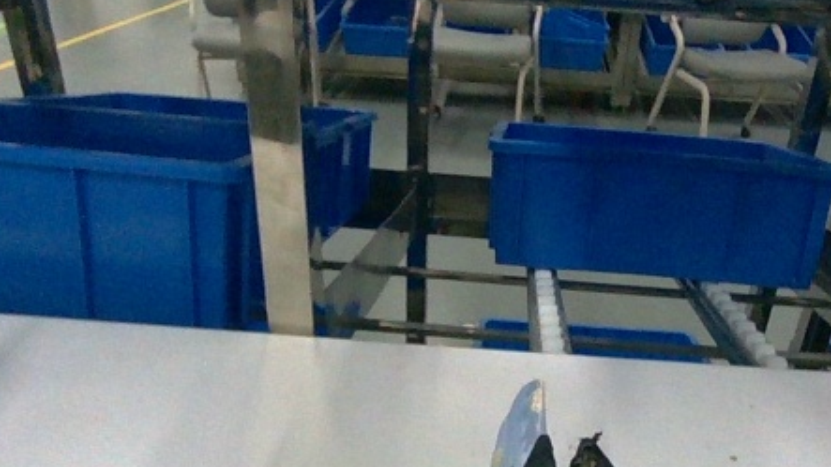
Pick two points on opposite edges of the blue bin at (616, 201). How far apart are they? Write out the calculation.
Actual size ≈ 44.9 cm
Edges: (491, 191), (824, 220)
Apparent size = √((824 - 491)² + (220 - 191)²) = 334 px
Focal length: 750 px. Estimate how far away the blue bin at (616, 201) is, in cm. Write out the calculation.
Distance from the camera = focal length · actual size / apparent size = 750 · 44.9 / 334 = 100.8 cm
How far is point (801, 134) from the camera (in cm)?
126.1
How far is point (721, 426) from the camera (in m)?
0.545
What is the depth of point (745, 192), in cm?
99.9
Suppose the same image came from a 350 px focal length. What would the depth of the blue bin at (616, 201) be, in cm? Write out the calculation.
Distance from the camera = focal length · actual size / apparent size = 350 · 44.9 / 334 = 47.1 cm
